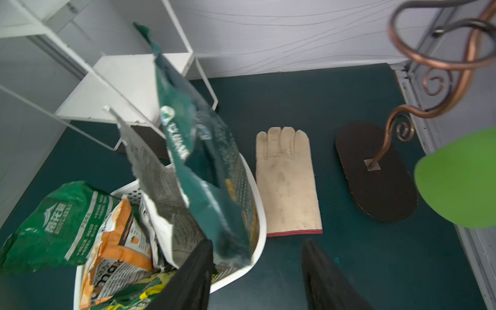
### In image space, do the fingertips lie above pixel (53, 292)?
Yes

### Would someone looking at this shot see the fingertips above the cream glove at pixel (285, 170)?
No

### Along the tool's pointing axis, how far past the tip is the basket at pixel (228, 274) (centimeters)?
~11.7 centimeters

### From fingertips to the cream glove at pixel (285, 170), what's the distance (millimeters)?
~332 millimeters

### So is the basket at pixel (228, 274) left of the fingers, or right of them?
Left

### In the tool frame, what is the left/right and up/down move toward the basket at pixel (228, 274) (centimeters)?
4.2 centimeters left, 22.2 centimeters down

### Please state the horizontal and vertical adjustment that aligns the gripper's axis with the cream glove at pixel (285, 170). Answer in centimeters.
7.7 centimeters right, 13.5 centimeters down

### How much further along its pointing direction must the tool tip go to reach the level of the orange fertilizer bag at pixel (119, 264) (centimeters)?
~11.3 centimeters

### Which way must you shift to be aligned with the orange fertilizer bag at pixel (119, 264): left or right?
Left

